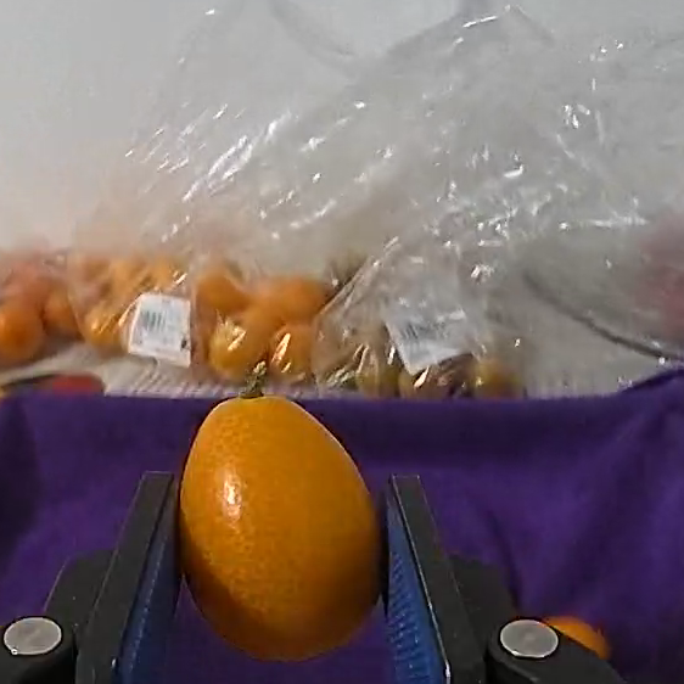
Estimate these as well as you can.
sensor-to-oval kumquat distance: 4.0 in.
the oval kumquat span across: 1.2 in.
